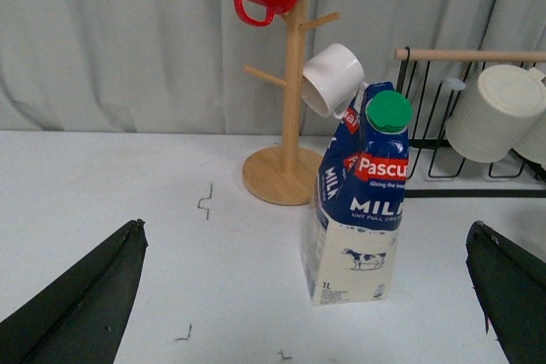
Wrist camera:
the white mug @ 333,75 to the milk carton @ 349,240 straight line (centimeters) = 22
